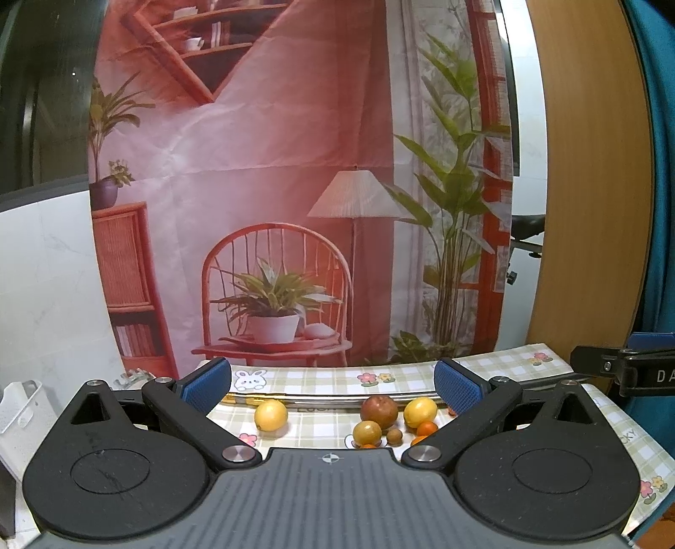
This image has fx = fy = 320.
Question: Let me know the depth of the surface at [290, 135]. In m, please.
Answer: 0.679

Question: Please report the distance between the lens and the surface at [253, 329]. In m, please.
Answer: 0.821

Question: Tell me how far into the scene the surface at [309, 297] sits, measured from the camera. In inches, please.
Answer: 31.9

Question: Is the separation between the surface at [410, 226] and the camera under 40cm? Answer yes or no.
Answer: no

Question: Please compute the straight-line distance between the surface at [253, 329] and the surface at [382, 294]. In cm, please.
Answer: 35.4

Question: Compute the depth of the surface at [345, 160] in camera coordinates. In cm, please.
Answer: 71.3

